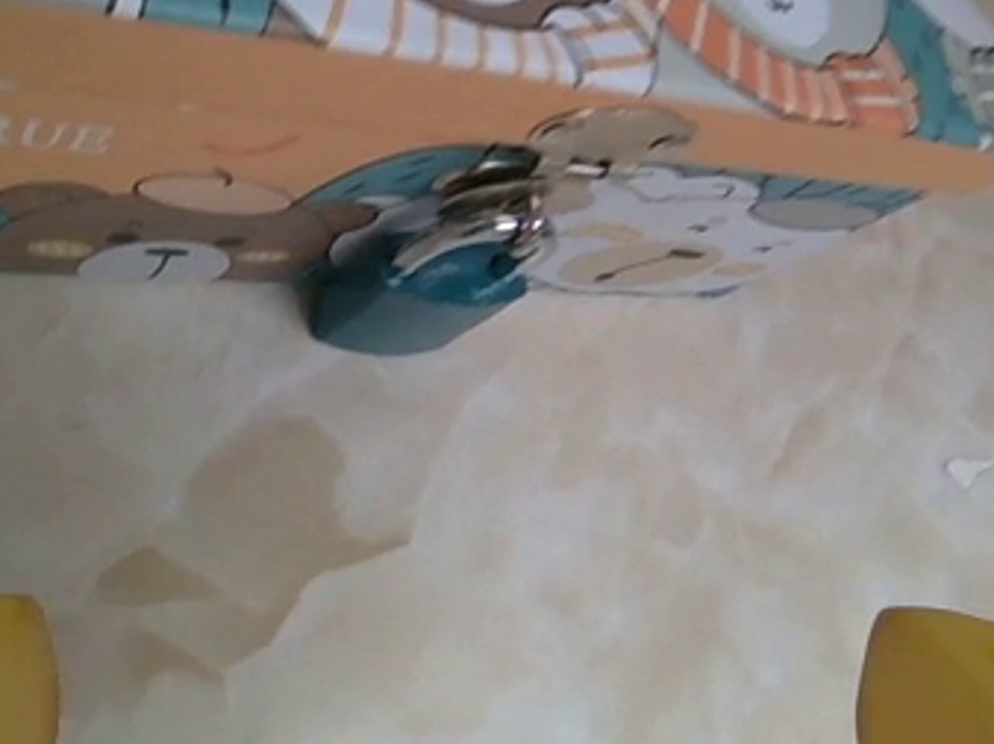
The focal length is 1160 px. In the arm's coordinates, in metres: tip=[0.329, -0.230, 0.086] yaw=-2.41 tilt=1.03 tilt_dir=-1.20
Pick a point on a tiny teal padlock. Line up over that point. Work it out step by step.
Tiny teal padlock: at (404, 298)
Where the gripper would land: (170, 725)
Offset right in the image ≈ 0.018 m
Offset up in the image ≈ 0.055 m
Image right, in the arm's axes = (cos(yaw), sin(yaw)) = (cos(-2.41), sin(-2.41)) = (-0.744, -0.668)
Image up, in the arm's axes = (-sin(yaw), cos(yaw)) = (0.668, -0.744)
Move = offset right × image right + offset up × image up = 0.018 × (-0.744, -0.668) + 0.055 × (0.668, -0.744) = (0.023, -0.053) m
Target = tip + move = (0.329, -0.230) + (0.023, -0.053) = (0.352, -0.283) m
Distance to move = √(0.023² + (-0.053)²) = 0.058 m
Lined up to begin with (within 0.02 m)? 0.058 ≥ 0.02, so no
